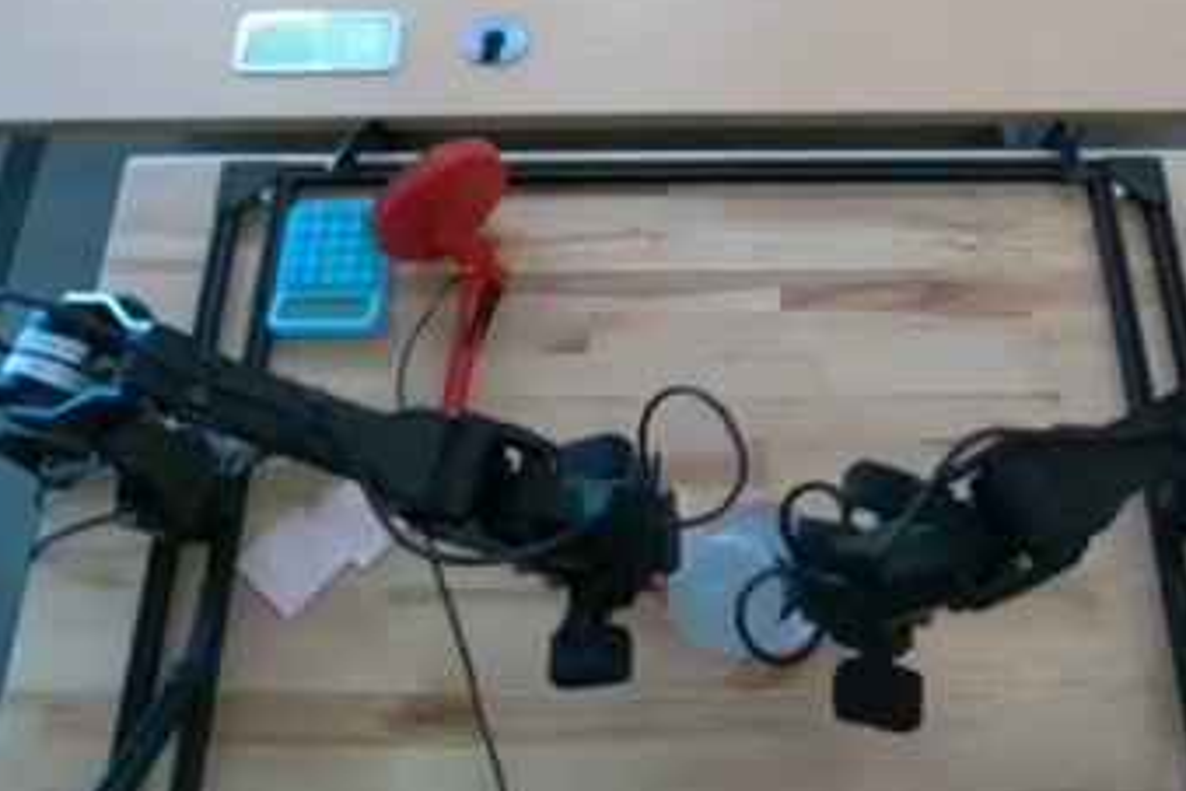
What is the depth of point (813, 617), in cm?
72.3
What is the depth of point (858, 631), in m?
0.651
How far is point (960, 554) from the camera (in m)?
0.653
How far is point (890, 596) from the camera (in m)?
0.634
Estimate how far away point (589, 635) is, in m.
0.783
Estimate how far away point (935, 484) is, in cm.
66.8
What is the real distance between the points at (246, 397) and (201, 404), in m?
0.025
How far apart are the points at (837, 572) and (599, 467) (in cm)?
24.1
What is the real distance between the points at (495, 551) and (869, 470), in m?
0.284
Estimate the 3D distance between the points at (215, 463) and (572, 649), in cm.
36.5
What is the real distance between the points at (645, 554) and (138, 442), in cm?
38.5
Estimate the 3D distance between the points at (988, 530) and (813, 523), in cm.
12.0
